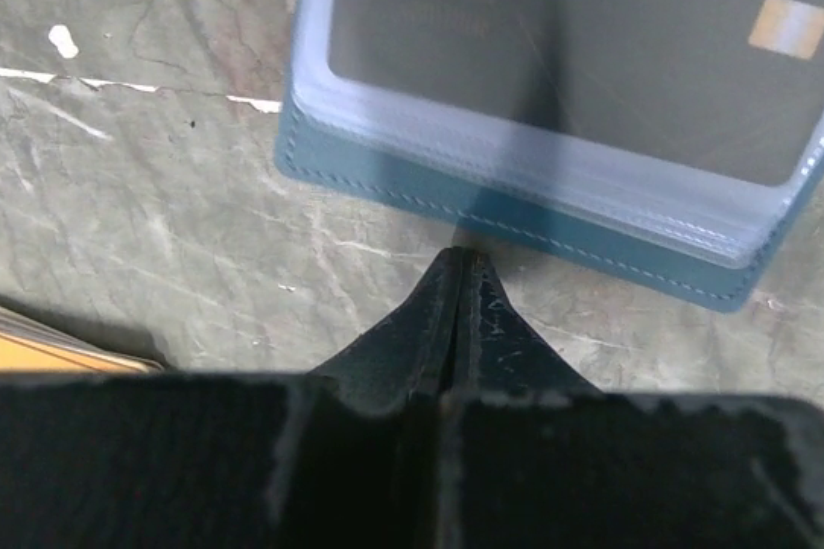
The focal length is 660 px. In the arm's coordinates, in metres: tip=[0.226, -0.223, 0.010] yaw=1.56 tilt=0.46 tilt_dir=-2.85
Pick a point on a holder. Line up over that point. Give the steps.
Holder: pixel (523, 218)
Going straight down, the gripper lands at: (470, 258)
Offset right in the picture ~ 0.013 m
Offset up in the picture ~ 0.016 m
Picture right, in the arm's axes = (cos(yaw), sin(yaw)) = (cos(1.56), sin(1.56)) = (0.011, 1.000)
Picture up, in the arm's axes = (-sin(yaw), cos(yaw)) = (-1.000, 0.011)
Move = offset right * picture right + offset up * picture up = 0.013 * (0.011, 1.000) + 0.016 * (-1.000, 0.011) = (-0.016, 0.013) m
Target = tip + move = (0.226, -0.223) + (-0.016, 0.013) = (0.210, -0.210) m
Distance to move = sqrt((-0.016)**2 + 0.013**2) = 0.021 m
Lined up before the move (within 0.02 m)? 0.021 >= 0.02, so no
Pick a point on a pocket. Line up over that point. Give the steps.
Pocket: pixel (704, 218)
Going straight down, the gripper lands at: (470, 258)
Offset right in the picture ~ 0.049 m
Offset up in the picture ~ 0.020 m
Picture right, in the arm's axes = (cos(yaw), sin(yaw)) = (cos(1.56), sin(1.56)) = (0.011, 1.000)
Picture up, in the arm's axes = (-sin(yaw), cos(yaw)) = (-1.000, 0.011)
Move = offset right * picture right + offset up * picture up = 0.049 * (0.011, 1.000) + 0.020 * (-1.000, 0.011) = (-0.019, 0.049) m
Target = tip + move = (0.226, -0.223) + (-0.019, 0.049) = (0.207, -0.174) m
Distance to move = sqrt((-0.019)**2 + 0.049**2) = 0.053 m
Lined up before the move (within 0.02 m)? 0.053 >= 0.02, so no
